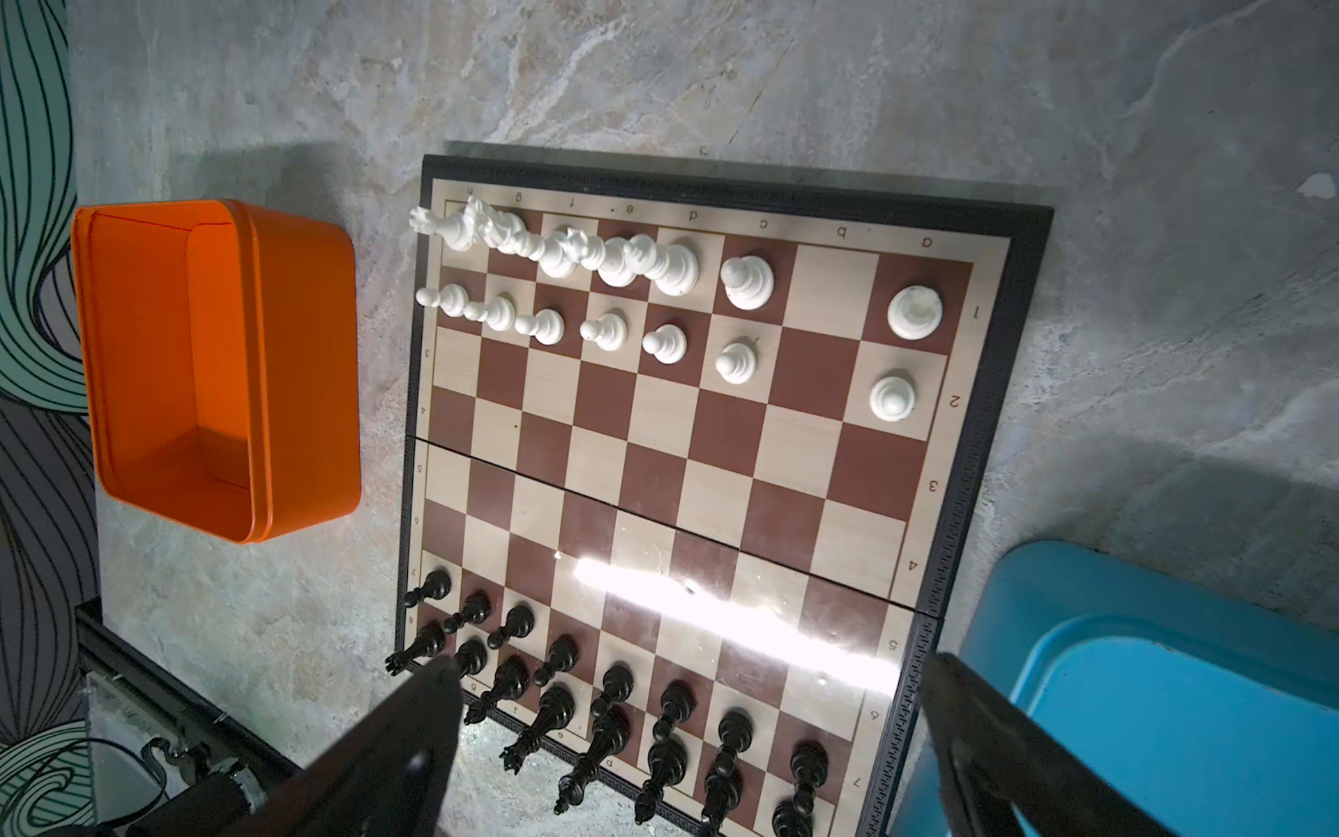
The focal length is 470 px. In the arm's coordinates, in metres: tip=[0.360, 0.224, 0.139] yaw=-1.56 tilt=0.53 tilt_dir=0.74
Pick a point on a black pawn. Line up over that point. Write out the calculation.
Black pawn: pixel (560, 660)
Spot straight below the gripper: (783, 516)
Gap right in the picture: about -0.112 m
Gap up in the picture: about -0.081 m
Picture right, in the arm's axes = (cos(yaw), sin(yaw)) = (cos(-1.56), sin(-1.56)) = (0.011, -1.000)
Picture up, in the arm's axes = (-sin(yaw), cos(yaw)) = (1.000, 0.011)
Move = gap right * picture right + gap up * picture up = -0.112 * (0.011, -1.000) + (-0.081) * (1.000, 0.011) = (-0.082, 0.111) m
Goal = tip + move = (0.360, 0.224) + (-0.082, 0.111) = (0.278, 0.335) m
Length of the move = sqrt((-0.082)^2 + 0.111^2) = 0.138 m
Lined up before the move (within 0.02 m)? 0.138 >= 0.02, so no
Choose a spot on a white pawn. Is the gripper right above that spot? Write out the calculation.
White pawn: pixel (662, 344)
Spot straight below the gripper: (783, 516)
Gap right in the picture: about -0.050 m
Gap up in the picture: about 0.070 m
Picture right, in the arm's axes = (cos(yaw), sin(yaw)) = (cos(-1.56), sin(-1.56)) = (0.011, -1.000)
Picture up, in the arm's axes = (-sin(yaw), cos(yaw)) = (1.000, 0.011)
Move = gap right * picture right + gap up * picture up = -0.050 * (0.011, -1.000) + 0.070 * (1.000, 0.011) = (0.069, 0.051) m
Goal = tip + move = (0.360, 0.224) + (0.069, 0.051) = (0.429, 0.275) m
Length of the move = sqrt(0.069^2 + 0.051^2) = 0.086 m
Lined up (within 0.02 m)? 0.086 >= 0.02, so no
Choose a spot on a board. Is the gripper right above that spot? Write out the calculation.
Board: pixel (607, 475)
Spot straight below the gripper: (783, 516)
Gap right in the picture: about -0.085 m
Gap up in the picture: about 0.011 m
Picture right, in the arm's axes = (cos(yaw), sin(yaw)) = (cos(-1.56), sin(-1.56)) = (0.011, -1.000)
Picture up, in the arm's axes = (-sin(yaw), cos(yaw)) = (1.000, 0.011)
Move = gap right * picture right + gap up * picture up = -0.085 * (0.011, -1.000) + 0.011 * (1.000, 0.011) = (0.010, 0.085) m
Goal = tip + move = (0.360, 0.224) + (0.010, 0.085) = (0.370, 0.309) m
Length of the move = sqrt(0.010^2 + 0.085^2) = 0.086 m
Lined up (within 0.02 m)? 0.086 >= 0.02, so no
